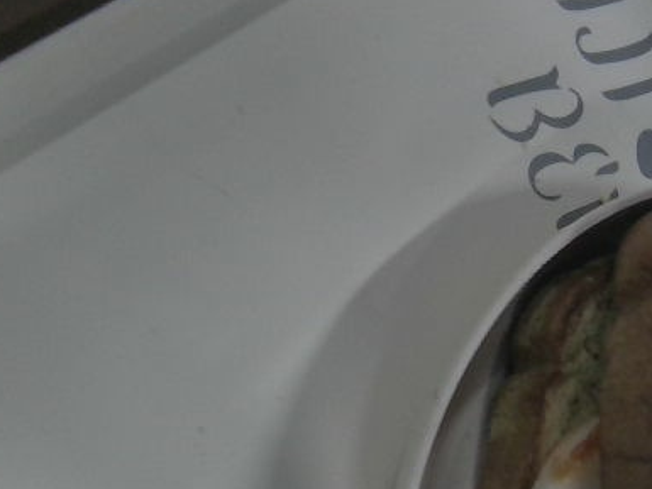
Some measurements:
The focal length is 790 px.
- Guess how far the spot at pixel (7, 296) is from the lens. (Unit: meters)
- 0.162 m
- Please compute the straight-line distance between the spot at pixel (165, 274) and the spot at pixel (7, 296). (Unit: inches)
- 1.2 in
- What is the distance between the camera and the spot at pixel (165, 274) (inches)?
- 6.9 in
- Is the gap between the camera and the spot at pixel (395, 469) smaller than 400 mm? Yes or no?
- Yes
